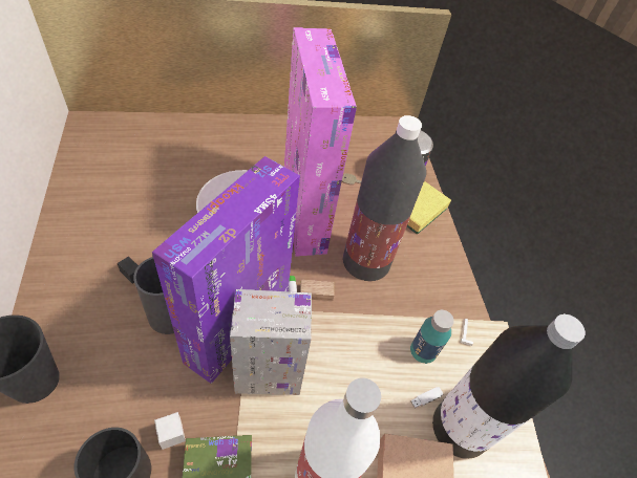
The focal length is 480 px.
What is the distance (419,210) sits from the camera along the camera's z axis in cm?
92.4

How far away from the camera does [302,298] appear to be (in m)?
0.596

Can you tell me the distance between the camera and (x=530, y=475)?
26.24 inches

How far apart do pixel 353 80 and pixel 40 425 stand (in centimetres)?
83.5

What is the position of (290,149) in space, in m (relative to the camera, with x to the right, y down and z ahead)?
(-0.049, -0.155, 0.839)

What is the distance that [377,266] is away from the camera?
0.809 m

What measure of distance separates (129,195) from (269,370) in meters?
0.465

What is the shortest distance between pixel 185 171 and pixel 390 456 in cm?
63.9

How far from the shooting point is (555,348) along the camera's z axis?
463mm

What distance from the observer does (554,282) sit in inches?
70.79

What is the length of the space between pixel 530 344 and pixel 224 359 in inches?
16.36

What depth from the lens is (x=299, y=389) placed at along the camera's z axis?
0.688 metres

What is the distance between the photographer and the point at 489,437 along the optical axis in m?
0.593

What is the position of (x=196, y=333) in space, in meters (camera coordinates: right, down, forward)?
(-0.147, 0.115, 0.593)

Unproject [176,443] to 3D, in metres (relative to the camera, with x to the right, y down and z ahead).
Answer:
(-0.187, 0.271, 0.648)

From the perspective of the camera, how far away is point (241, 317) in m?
0.572
